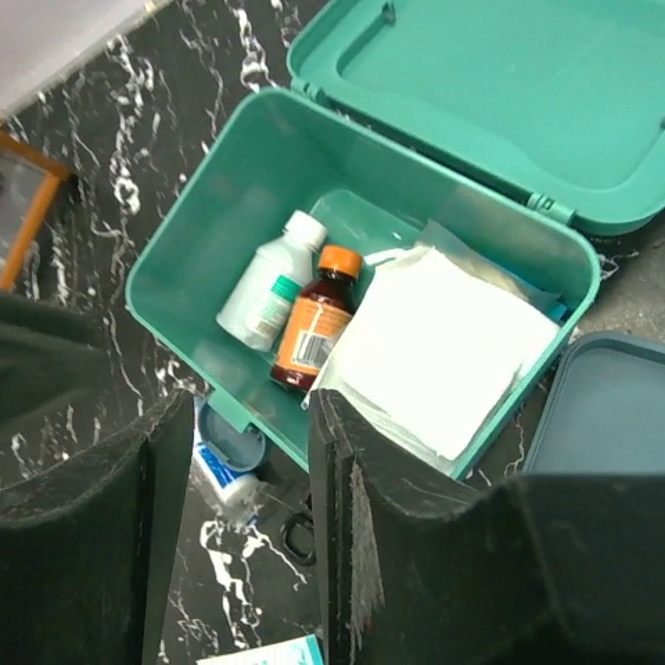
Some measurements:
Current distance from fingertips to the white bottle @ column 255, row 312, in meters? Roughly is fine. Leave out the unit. 0.23
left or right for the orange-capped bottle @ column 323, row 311 right
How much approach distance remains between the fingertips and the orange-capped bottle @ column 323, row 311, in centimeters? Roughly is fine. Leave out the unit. 16
